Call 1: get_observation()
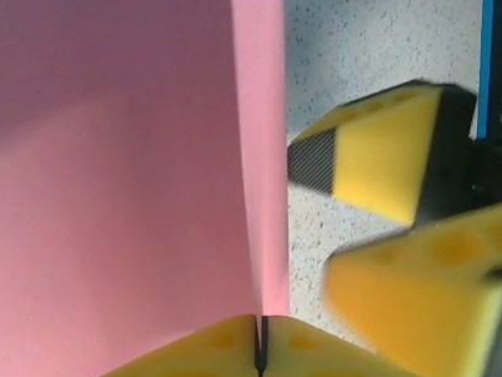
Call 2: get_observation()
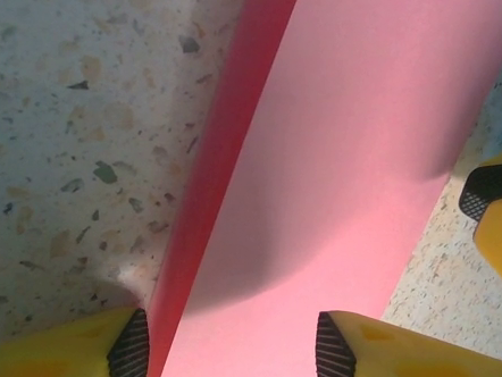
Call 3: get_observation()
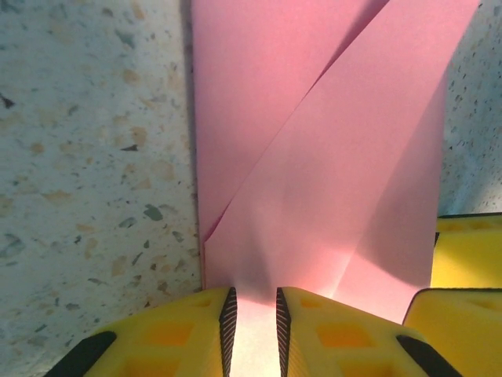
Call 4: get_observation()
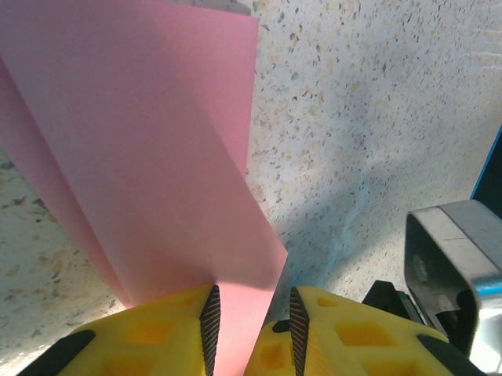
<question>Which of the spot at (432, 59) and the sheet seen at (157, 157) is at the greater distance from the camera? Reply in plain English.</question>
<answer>Farther: the spot at (432, 59)</answer>
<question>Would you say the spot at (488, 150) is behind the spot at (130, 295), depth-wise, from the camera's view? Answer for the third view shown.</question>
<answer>yes</answer>
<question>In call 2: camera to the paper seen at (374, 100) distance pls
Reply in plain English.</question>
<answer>Maybe 0.101 metres.</answer>
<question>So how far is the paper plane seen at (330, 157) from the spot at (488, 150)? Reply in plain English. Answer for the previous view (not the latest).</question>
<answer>Around 0.110 metres.</answer>
